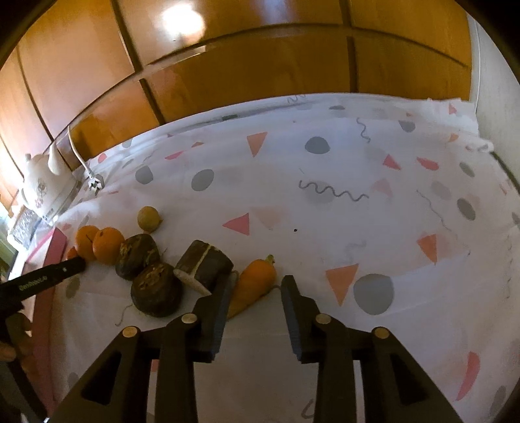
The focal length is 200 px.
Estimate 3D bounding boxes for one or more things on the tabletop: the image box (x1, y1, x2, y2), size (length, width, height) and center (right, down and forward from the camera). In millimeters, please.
1. dark brown round vegetable: [131, 263, 183, 318]; [41, 36, 20]; [-73, 59, 123] mm

